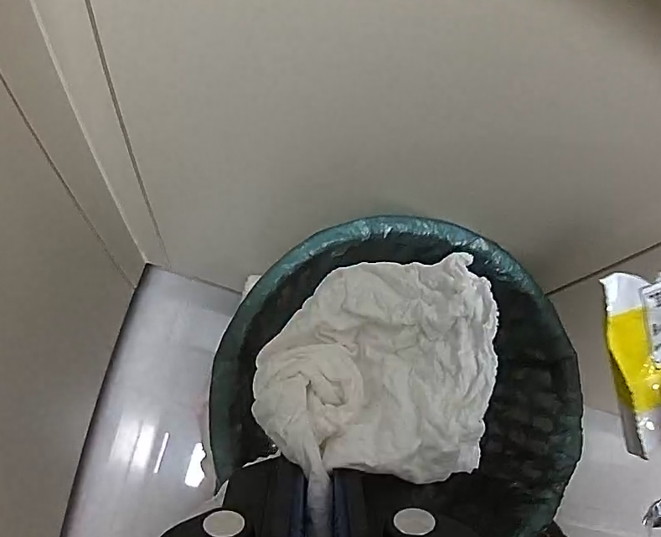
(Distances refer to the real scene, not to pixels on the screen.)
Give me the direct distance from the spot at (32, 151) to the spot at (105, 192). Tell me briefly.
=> 17.7 centimetres
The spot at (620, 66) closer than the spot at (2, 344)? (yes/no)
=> Yes
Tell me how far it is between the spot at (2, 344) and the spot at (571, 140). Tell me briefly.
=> About 41.7 centimetres, straight-line.
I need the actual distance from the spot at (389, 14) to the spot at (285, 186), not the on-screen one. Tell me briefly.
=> Looks like 20.8 centimetres.
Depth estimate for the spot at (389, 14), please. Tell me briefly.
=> 21.2 centimetres.
